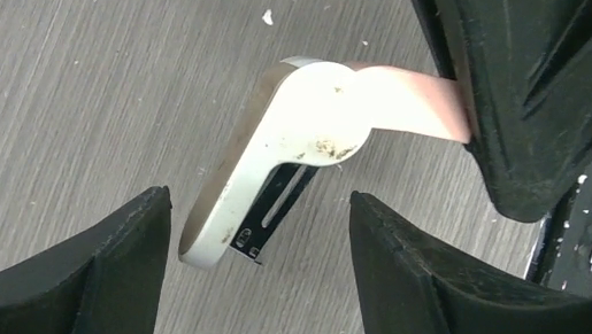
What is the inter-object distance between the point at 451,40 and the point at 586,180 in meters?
0.21

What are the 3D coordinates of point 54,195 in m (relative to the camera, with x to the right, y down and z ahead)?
(-0.156, 0.019, 0.312)

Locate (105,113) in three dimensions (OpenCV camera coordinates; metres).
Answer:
(-0.124, -0.035, 0.314)

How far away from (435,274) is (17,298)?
6.3 cm

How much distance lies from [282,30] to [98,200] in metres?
0.16

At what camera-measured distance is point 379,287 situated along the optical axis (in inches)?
4.20

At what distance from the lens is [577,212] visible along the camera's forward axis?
0.28 meters

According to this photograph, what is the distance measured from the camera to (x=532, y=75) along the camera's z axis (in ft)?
0.39

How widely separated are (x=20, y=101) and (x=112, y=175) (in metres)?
0.09

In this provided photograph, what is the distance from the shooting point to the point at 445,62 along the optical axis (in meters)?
0.14

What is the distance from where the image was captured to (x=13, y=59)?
32.3cm

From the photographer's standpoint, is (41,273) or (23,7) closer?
(41,273)

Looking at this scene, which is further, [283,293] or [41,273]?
[283,293]

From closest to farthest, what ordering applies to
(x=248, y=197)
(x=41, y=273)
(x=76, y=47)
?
1. (x=41, y=273)
2. (x=248, y=197)
3. (x=76, y=47)

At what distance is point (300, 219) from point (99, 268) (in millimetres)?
216

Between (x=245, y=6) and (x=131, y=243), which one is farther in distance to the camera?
(x=245, y=6)

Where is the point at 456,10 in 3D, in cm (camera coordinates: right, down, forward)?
(3.3, -3.2, 10.3)

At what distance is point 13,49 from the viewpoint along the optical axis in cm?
32.4

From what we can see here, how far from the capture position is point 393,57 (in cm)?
30.2

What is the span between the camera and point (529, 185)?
0.444ft

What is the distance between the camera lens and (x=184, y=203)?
0.30 meters

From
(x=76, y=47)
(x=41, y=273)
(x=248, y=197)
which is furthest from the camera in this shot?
(x=76, y=47)
